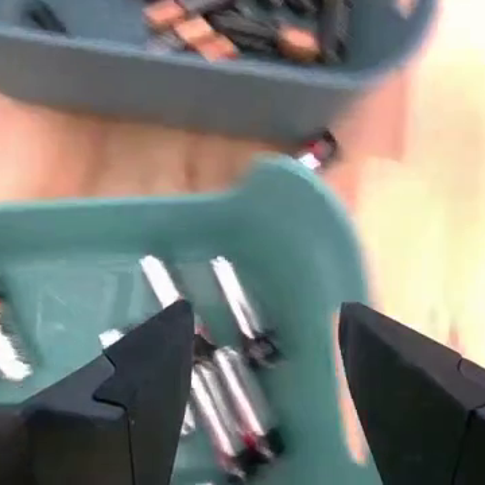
The gripper backs away from the black-and-copper battery near column 4, row 345 by moving to the right.
If the black-and-silver battery near column 262, row 352 were picked up and set down at the black-and-copper battery near column 4, row 345, it would have traveled across the image to the left.
